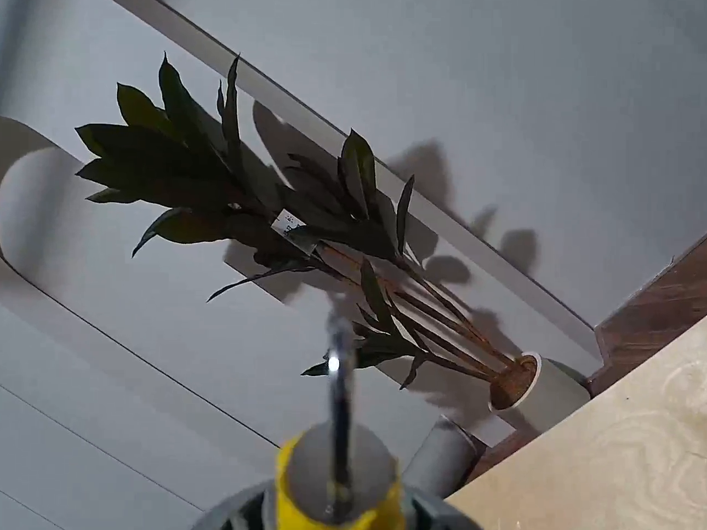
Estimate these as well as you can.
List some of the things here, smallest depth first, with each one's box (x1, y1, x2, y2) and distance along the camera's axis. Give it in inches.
white paper strip: [272, 209, 319, 254]; 54.3 in
potted green plant: [77, 58, 588, 431]; 55.1 in

